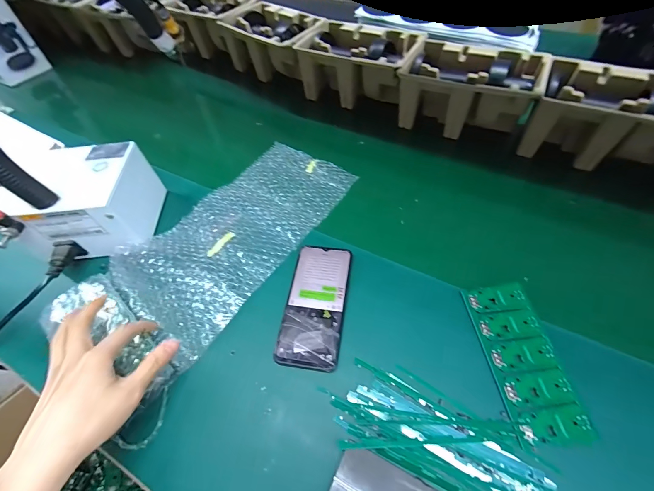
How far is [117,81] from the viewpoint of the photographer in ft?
2.97

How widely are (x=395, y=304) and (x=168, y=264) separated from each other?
30.0cm

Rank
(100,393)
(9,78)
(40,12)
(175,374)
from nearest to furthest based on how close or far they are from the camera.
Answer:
1. (100,393)
2. (175,374)
3. (9,78)
4. (40,12)

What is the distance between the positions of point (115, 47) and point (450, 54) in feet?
2.97

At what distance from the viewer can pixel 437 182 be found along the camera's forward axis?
0.64 metres

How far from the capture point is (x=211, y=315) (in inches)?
15.06

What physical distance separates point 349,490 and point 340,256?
253 mm

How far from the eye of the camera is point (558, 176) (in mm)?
576

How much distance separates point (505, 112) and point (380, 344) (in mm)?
431

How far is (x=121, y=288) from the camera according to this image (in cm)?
42.5

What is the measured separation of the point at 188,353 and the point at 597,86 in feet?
2.40

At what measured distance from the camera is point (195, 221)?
1.573ft

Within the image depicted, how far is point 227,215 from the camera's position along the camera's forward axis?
48.0 cm

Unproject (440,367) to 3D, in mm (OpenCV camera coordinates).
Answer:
(129, 138, 351)

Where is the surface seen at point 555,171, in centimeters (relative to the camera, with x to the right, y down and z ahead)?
(42.1, -13.6, 57.2)

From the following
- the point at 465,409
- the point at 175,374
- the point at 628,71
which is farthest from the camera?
the point at 628,71

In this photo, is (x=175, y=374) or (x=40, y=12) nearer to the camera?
(x=175, y=374)

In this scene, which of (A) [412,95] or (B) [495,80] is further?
(A) [412,95]

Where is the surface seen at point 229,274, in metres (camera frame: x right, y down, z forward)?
(-0.128, 0.038, 0.406)

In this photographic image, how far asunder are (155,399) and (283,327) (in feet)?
0.52

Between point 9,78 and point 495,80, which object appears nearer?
point 495,80

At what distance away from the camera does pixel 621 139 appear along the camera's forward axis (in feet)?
1.54

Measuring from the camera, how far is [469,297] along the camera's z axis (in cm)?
38.6
